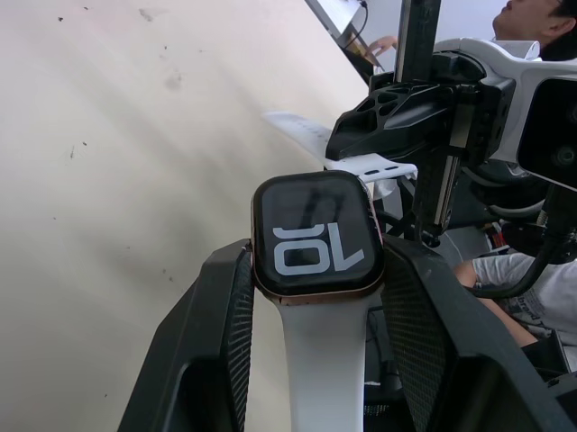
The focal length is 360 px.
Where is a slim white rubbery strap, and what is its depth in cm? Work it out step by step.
Position in the image: (325, 335)
Endpoints: (288, 372), (363, 363)
Size in pixels = sqrt((363 - 288)^2 + (372 - 363)^2) = 76 px
Physical size: about 2.0 cm
Depth = focal length * physical size / size in pixels = 360 * 2.0 / 76 = 9.5 cm
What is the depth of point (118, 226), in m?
0.153
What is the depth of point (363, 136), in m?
0.117
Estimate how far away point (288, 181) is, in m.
0.107
